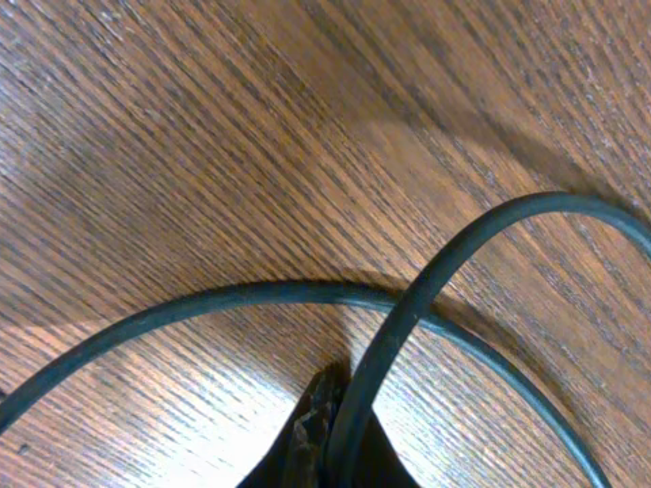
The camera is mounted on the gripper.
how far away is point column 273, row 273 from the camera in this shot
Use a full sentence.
The z-distance from the camera to point column 273, row 273 is 0.09 metres.
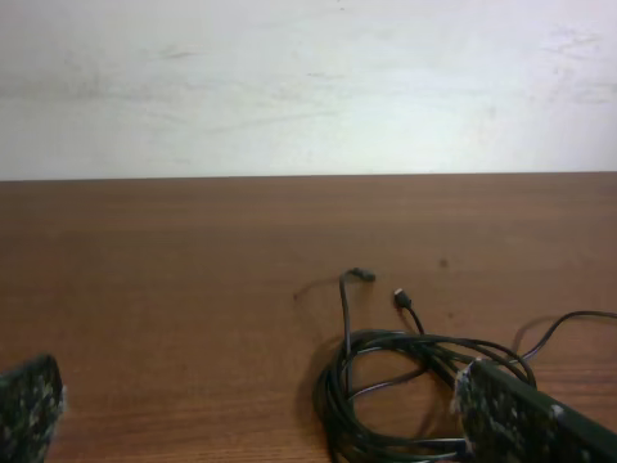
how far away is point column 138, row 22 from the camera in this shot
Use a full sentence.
The z-distance from the camera to point column 138, row 22 is 0.50 metres.
